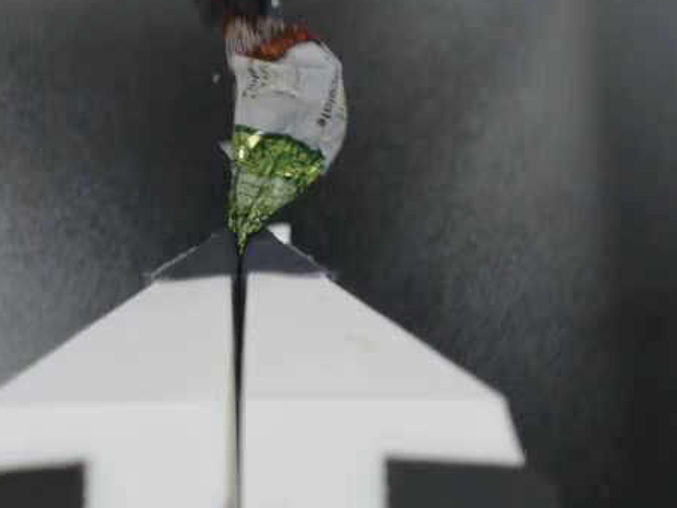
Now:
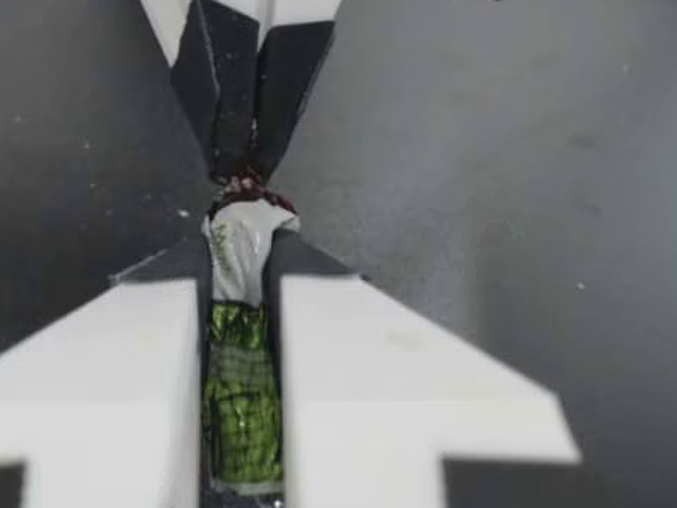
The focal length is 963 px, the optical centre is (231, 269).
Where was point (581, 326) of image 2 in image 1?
out of view
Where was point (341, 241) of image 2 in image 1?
[440, 9]
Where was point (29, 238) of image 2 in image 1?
[126, 50]
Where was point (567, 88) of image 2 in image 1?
out of view
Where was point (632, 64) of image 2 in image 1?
out of view
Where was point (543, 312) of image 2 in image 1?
[661, 58]
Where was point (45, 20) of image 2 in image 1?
out of view
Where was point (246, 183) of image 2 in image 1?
moved
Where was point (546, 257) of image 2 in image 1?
out of view
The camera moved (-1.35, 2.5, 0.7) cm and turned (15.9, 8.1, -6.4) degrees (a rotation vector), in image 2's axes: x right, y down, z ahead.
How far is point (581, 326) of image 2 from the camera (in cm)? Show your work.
In image 1: out of view, so can't triangulate
Estimated depth ≈ 40.9 cm
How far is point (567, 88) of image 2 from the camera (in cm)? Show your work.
In image 1: out of view, so can't triangulate
Estimated depth ≈ 48.9 cm
